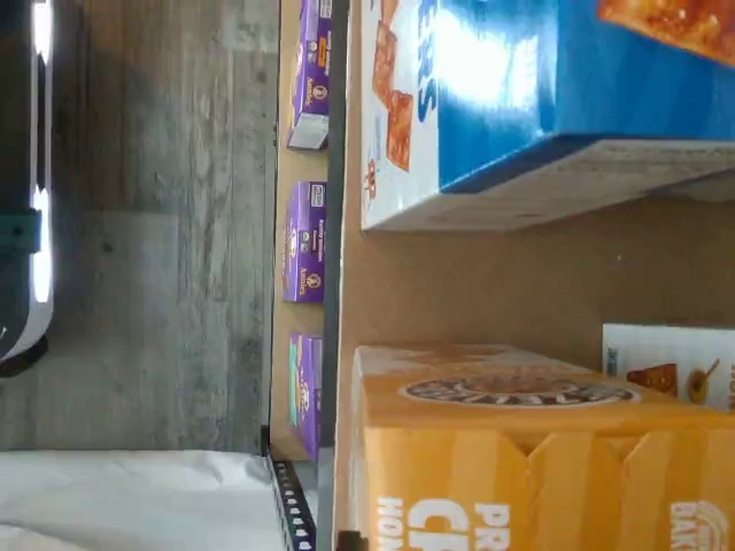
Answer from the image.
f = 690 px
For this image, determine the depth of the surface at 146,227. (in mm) 1013 mm
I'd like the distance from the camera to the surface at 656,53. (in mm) 129 mm
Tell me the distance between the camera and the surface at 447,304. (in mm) 346 mm
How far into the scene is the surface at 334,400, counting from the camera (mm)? 371 mm
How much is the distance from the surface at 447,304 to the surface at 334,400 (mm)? 82 mm
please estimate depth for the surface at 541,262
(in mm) 356 mm
